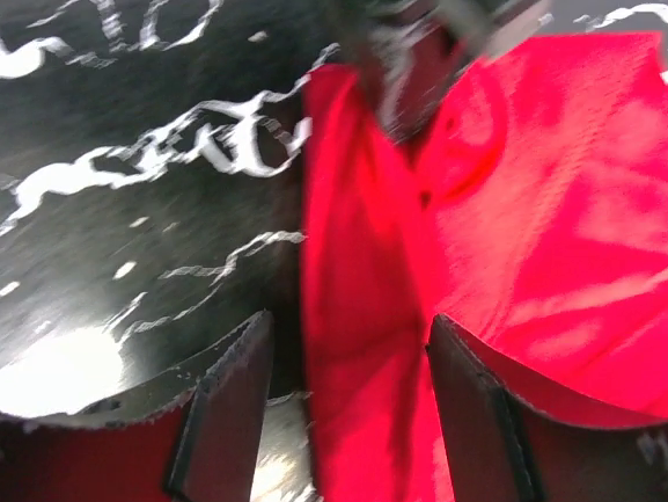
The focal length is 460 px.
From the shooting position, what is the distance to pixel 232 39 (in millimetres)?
148

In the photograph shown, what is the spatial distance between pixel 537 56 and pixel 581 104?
0.027 meters

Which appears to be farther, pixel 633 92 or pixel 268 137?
pixel 633 92

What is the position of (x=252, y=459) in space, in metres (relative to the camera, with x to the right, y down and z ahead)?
(-0.022, 0.056, 0.121)

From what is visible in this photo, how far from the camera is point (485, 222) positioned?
0.582ft

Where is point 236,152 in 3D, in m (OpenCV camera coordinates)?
(-0.031, -0.032, 0.149)

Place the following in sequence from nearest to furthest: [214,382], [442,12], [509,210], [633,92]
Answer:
[442,12]
[214,382]
[509,210]
[633,92]

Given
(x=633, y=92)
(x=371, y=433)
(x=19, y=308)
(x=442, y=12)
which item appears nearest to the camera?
(x=442, y=12)

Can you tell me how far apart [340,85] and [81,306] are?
102mm

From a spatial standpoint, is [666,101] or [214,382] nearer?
[214,382]

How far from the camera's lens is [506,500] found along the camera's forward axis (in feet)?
0.236

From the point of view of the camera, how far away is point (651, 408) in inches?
8.50

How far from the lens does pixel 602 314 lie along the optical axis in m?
0.203

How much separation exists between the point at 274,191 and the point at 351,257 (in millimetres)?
34

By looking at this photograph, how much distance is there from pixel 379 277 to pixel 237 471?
74 mm

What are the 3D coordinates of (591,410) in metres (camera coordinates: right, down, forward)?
(0.041, 0.025, 0.069)

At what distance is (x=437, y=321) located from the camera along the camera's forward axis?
13.7cm

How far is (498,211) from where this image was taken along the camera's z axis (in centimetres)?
17.9

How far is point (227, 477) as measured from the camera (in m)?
0.098

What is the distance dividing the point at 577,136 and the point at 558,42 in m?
0.038

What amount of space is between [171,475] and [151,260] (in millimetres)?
85

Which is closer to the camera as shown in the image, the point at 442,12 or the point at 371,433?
the point at 442,12

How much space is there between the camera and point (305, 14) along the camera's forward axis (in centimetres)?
15.5
